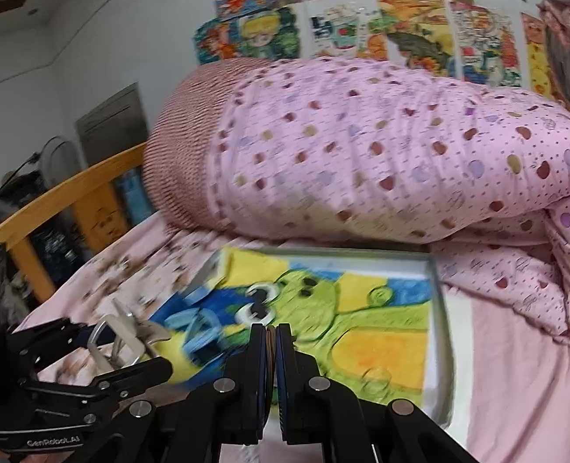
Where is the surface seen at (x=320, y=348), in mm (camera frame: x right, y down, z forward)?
(43, 135, 292)

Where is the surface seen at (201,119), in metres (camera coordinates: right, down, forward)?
(-0.161, -0.228, 0.487)

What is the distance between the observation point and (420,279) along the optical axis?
0.348 metres

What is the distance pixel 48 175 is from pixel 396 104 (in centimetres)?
220.3

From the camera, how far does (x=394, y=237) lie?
34.3 centimetres

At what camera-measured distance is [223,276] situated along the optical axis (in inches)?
16.56

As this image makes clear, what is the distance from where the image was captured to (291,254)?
1.383 ft

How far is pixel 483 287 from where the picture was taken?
29.3 centimetres

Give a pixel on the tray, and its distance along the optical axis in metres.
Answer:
[442,308], 0.271 metres

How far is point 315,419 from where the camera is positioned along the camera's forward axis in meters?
0.064

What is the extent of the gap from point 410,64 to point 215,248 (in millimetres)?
917

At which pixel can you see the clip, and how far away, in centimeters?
[120,335], 15.1 centimeters

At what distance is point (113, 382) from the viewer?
112 millimetres

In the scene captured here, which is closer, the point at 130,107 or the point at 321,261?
the point at 321,261

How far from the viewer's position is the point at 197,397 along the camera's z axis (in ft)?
0.213

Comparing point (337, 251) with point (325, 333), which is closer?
point (325, 333)

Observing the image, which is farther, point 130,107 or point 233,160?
point 130,107

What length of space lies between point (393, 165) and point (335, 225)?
0.122 meters

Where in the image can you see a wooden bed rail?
(67,186)

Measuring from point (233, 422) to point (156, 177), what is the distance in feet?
1.852
